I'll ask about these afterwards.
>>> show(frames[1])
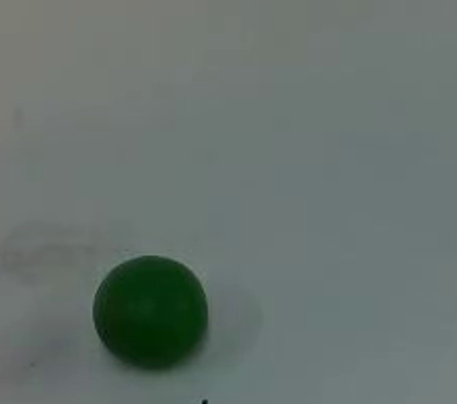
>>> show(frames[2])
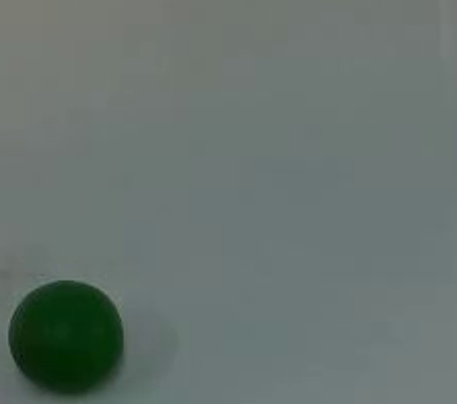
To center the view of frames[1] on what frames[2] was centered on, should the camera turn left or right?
right
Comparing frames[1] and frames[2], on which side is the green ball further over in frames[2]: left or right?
left
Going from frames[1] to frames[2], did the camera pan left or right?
right
